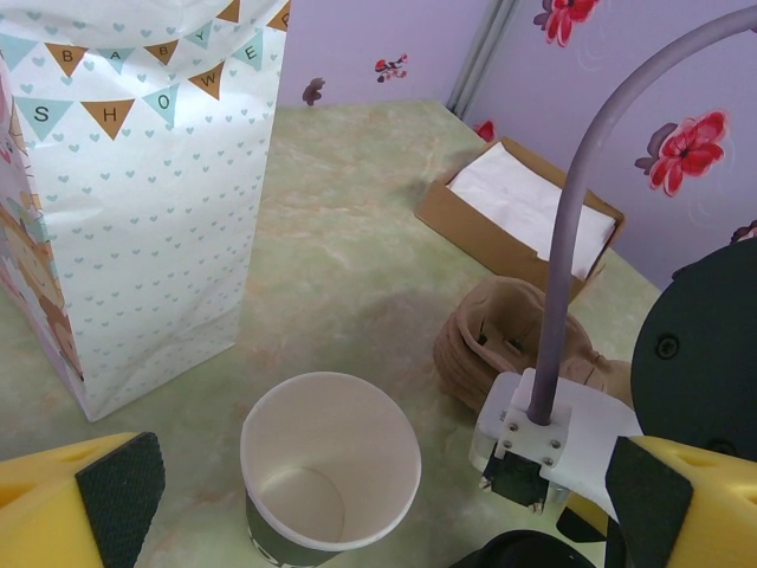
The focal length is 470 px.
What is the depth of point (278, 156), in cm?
56.7
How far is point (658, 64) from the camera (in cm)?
16.6
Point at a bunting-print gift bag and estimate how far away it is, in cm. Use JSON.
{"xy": [130, 201], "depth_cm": 20.4}
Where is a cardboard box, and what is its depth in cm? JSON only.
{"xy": [441, 213], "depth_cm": 54.1}
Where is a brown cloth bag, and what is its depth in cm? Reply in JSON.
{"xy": [509, 344], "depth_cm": 40.3}
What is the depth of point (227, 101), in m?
0.210
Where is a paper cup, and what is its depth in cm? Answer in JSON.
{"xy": [332, 473], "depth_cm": 31.8}
